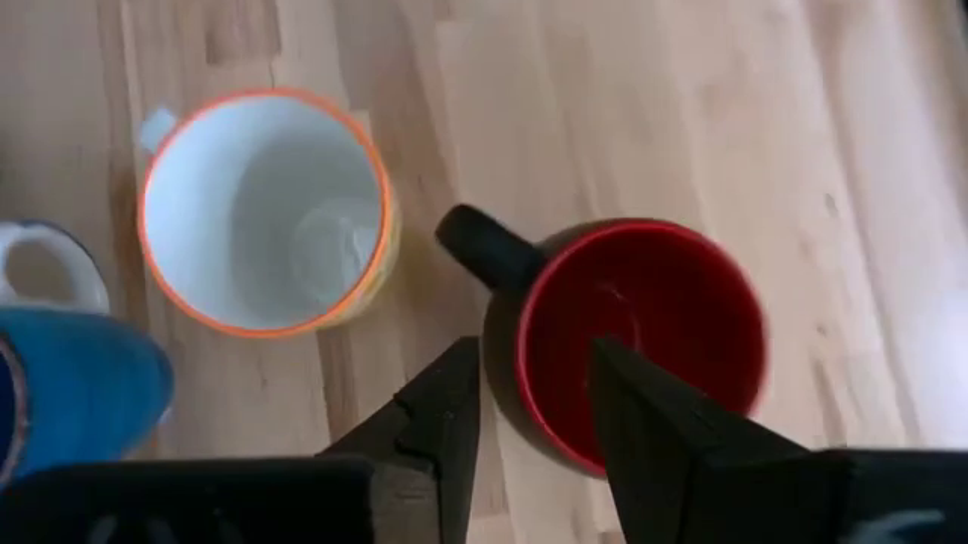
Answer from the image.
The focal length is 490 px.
you need to point at the white handle seen at <159, 123> - up or down in your camera picture? Format: JSON
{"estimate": "up"}
Determine the left-right offset of the dark red mug seen at <629, 280> from the fingertips. Use centimetres. Format: JSON Positive means right.
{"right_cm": 5.7}
If I wanted my jaws lined up with the blue mug seen at <85, 370>, how far would I slide sideways? Use centimetres. Format: JSON Use signs: + is right.
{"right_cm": -16.5}
By how much should the gripper move forward to bring its tips level with the white handle seen at <159, 123>? Use centimetres. Format: JSON
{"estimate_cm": 9.4}
